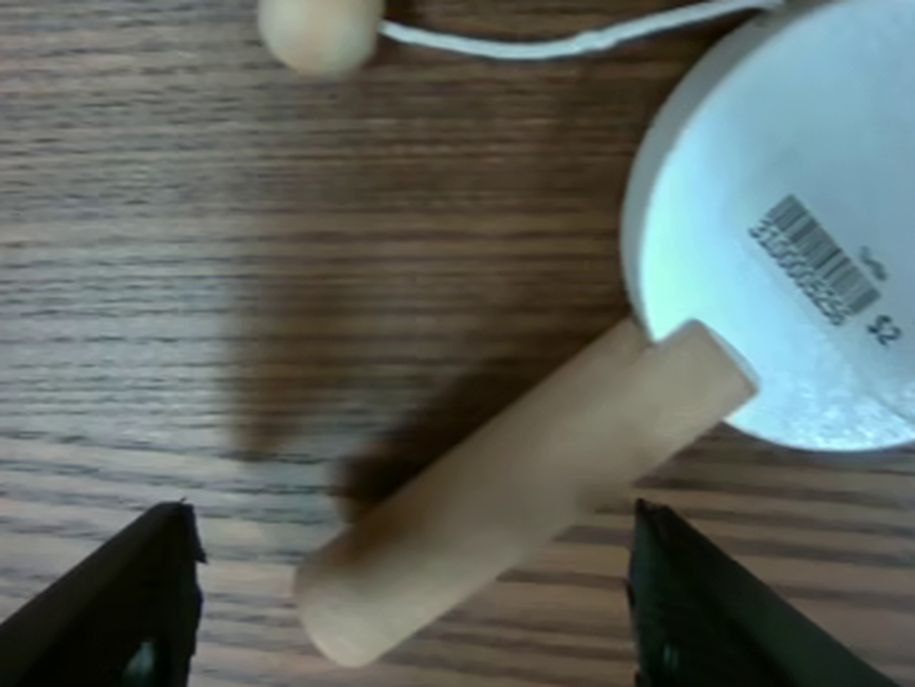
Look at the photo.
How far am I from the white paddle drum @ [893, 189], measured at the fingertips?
6.4 cm.
